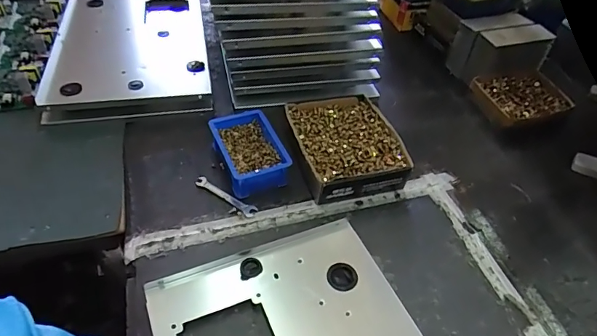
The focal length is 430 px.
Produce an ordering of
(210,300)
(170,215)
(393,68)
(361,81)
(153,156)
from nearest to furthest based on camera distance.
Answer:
(210,300)
(170,215)
(153,156)
(361,81)
(393,68)

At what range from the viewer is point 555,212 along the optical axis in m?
0.751

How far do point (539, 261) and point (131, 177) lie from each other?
66.8 centimetres

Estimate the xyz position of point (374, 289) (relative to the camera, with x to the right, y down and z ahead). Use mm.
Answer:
(103, 165, 589)

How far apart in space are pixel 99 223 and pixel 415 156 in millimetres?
555

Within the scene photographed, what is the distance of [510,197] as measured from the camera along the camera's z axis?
0.768 m

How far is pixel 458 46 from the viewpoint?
1017mm

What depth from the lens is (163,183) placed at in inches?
28.32

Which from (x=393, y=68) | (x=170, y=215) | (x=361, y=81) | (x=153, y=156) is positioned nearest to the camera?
(x=170, y=215)

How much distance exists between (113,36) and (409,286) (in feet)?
2.688

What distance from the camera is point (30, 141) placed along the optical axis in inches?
30.07

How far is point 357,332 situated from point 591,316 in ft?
1.129

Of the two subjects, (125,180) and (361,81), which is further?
(361,81)

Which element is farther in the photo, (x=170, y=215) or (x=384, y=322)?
(x=170, y=215)

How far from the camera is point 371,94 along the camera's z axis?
92.2cm

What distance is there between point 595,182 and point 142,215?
82.8cm

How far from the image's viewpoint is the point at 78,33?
0.977 metres

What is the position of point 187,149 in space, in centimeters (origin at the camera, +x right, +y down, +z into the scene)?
(-20.0, -3.3, 78.0)

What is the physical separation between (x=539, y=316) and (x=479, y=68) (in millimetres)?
561

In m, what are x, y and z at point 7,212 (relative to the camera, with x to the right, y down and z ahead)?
(-0.446, 0.068, 0.667)

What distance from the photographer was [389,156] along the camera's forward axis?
0.757 metres

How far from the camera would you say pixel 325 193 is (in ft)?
2.257
